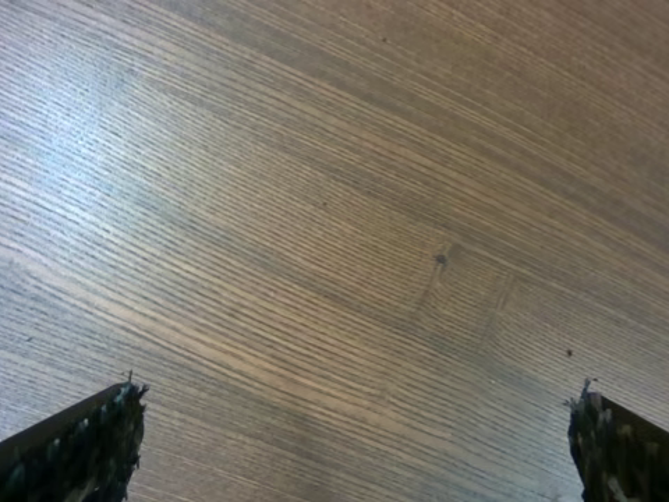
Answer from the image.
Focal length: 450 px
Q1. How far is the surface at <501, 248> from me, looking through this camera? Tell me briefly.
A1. 22.3 centimeters, roughly.

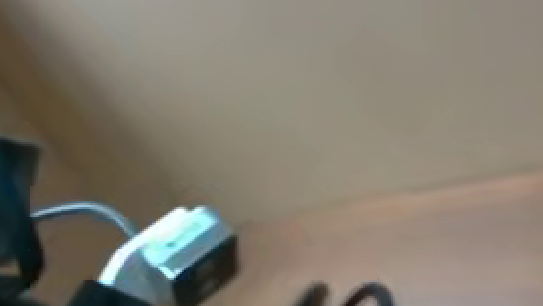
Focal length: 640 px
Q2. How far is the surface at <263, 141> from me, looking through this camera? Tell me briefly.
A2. 96.4 centimeters, roughly.

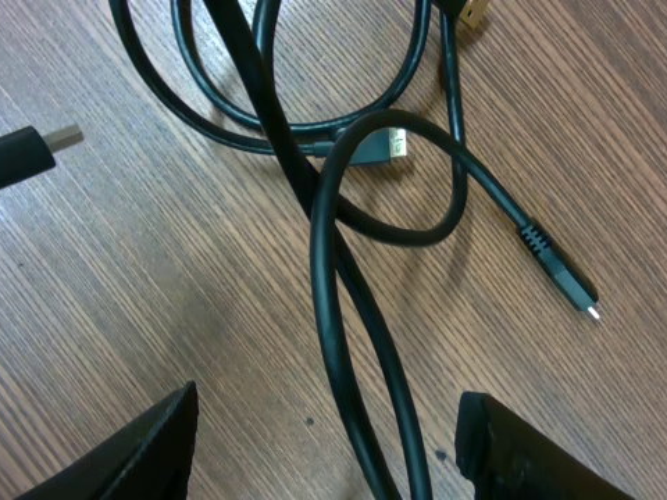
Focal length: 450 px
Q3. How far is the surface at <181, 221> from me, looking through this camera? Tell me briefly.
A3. 19.1 centimeters, roughly.

